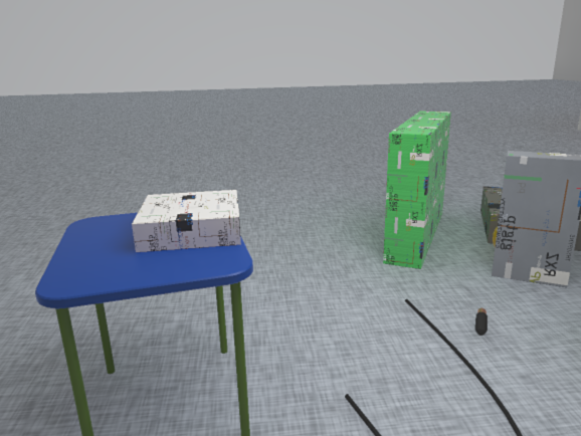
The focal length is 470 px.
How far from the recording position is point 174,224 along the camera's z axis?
370 mm

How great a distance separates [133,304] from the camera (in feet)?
2.085

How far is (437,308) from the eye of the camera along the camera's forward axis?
0.607 meters

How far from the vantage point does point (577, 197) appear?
61.1 cm

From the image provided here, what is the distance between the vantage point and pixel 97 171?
4.594ft

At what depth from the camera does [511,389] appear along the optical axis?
460 millimetres

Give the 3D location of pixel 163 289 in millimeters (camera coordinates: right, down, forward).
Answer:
(-87, 49, 322)

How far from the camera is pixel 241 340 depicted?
1.204ft

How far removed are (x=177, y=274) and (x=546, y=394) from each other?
0.371 metres

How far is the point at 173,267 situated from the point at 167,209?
0.069 meters

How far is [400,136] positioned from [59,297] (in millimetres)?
503

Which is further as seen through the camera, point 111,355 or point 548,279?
point 548,279

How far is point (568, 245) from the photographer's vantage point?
634 millimetres

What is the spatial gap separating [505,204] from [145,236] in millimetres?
501

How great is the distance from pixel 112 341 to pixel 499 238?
0.534 metres

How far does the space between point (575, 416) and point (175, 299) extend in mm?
476

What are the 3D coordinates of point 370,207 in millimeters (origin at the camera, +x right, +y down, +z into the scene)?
(172, -23, 1012)

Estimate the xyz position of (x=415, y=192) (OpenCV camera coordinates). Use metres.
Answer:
(0.183, -0.037, 0.684)

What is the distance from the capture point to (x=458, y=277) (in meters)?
0.689
